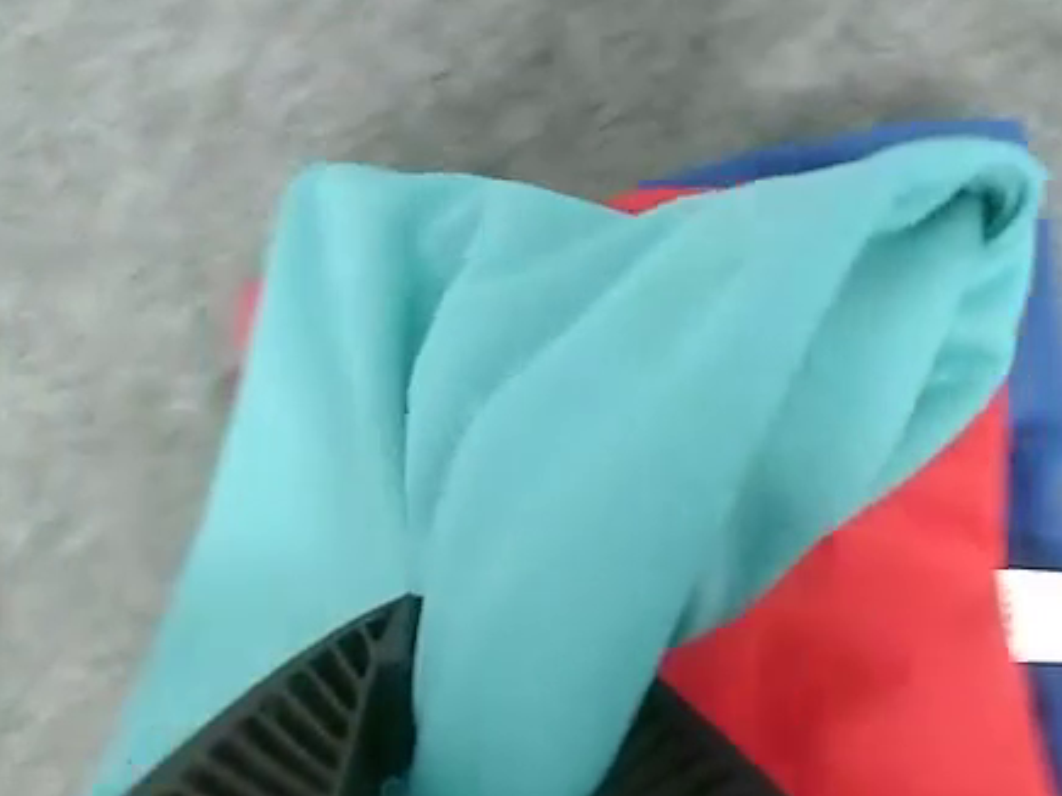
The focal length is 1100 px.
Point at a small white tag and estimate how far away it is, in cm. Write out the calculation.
Pixel: (1048, 604)
Opposite edges: (1049, 573), (1049, 663)
Size in the image = 663 - 573 = 90 px
Real size ≈ 1.5 cm
Distance from the camera = focal length * real size / size in the image = 1100 * 1.5 / 90 = 18.3 cm
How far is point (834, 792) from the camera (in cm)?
17.5
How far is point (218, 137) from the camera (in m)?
0.275
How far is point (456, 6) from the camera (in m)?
0.271
